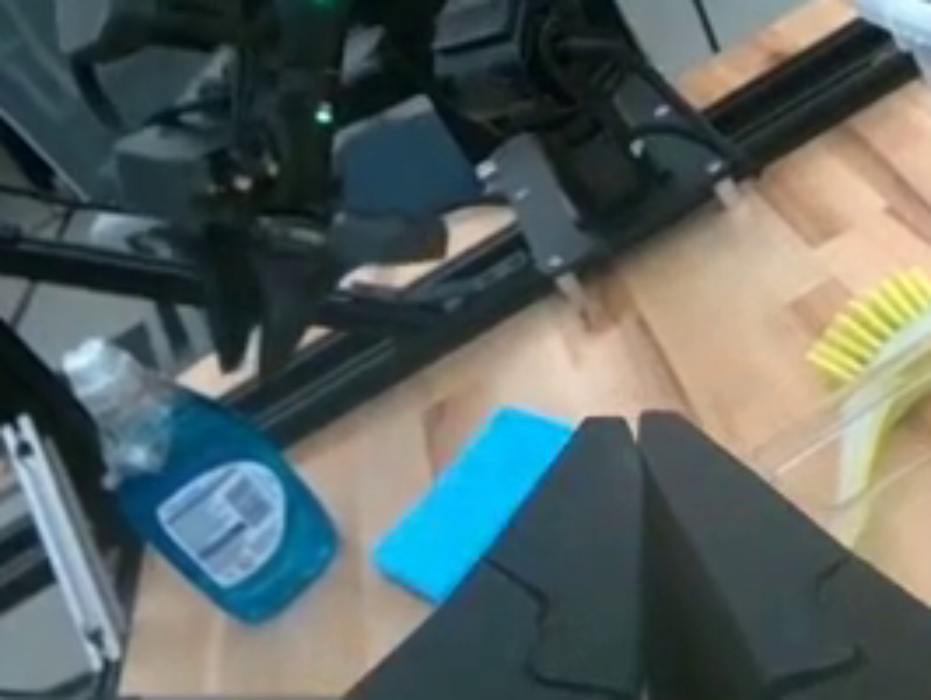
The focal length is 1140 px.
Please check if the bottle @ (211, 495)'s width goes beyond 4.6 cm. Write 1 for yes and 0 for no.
1
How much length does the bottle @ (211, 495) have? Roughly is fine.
17 cm
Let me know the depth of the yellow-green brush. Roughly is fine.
45 cm
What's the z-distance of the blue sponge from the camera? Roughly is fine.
54 cm
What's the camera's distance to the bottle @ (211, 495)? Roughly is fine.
54 cm
